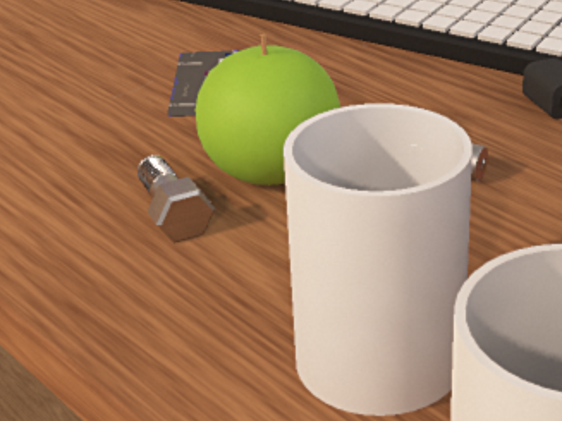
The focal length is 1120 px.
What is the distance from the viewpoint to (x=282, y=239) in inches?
20.69

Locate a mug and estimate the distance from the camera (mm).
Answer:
(377, 253), 383 mm

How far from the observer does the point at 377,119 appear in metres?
0.43

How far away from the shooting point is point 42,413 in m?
1.70

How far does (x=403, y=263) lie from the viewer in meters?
0.39

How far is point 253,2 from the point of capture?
74.6 centimetres

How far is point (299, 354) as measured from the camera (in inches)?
17.12

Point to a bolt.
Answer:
(174,200)

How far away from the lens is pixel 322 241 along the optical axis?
38.9 centimetres

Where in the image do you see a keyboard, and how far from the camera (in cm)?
(499, 19), 69.0 cm

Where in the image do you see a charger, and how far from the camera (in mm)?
(557, 90), 600 mm

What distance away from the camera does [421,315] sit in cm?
40.0
